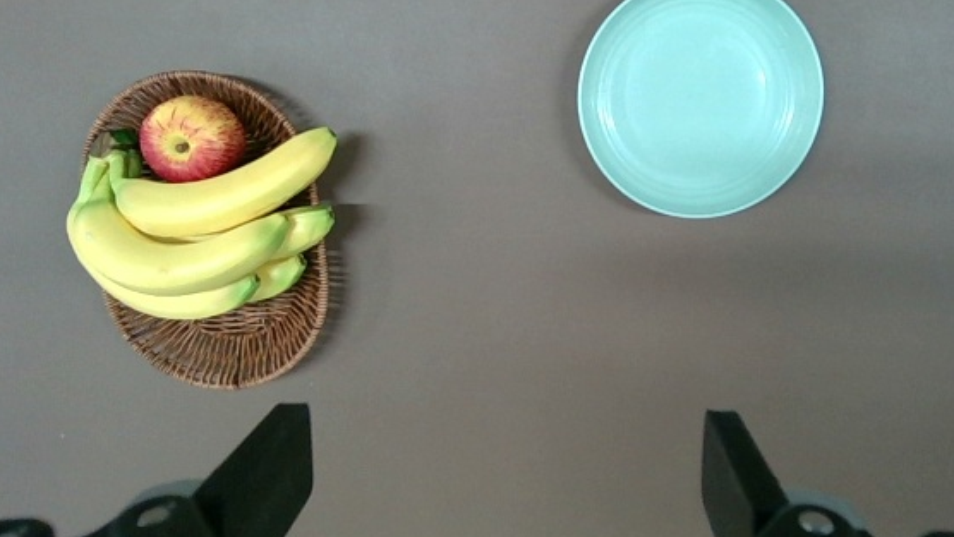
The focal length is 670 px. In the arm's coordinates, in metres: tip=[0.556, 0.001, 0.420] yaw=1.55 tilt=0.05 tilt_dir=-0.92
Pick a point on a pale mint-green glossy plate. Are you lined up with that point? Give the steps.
Pale mint-green glossy plate: at (700, 102)
Where the gripper would land: (558, 210)
Gap right in the image ≈ 0.121 m
Gap up in the image ≈ 0.093 m
Image right, in the arm's axes = (cos(yaw), sin(yaw)) = (cos(1.55), sin(1.55)) = (0.021, 1.000)
Image up, in the arm's axes = (-sin(yaw), cos(yaw)) = (-1.000, 0.021)
Move = gap right × image right + gap up × image up = 0.121 × (0.021, 1.000) + 0.093 × (-1.000, 0.021) = (-0.090, 0.123) m
Goal = tip + move = (0.556, 0.001) + (-0.090, 0.123) = (0.466, 0.124) m
Distance to move = √((-0.090)² + 0.123²) = 0.152 m
Lined up (within 0.02 m)? 0.152 ≥ 0.02, so no
